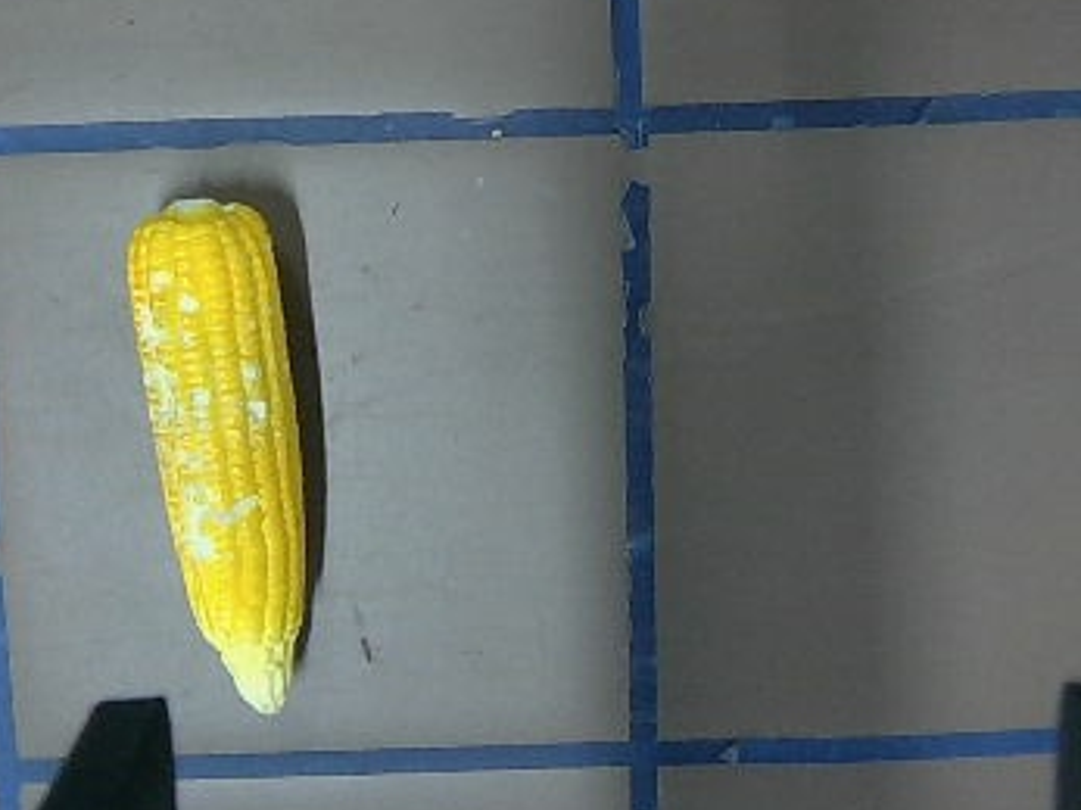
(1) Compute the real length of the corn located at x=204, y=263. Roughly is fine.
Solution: 7 inches
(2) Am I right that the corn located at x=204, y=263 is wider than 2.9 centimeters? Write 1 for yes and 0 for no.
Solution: 1
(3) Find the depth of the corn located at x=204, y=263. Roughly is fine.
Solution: 19 inches
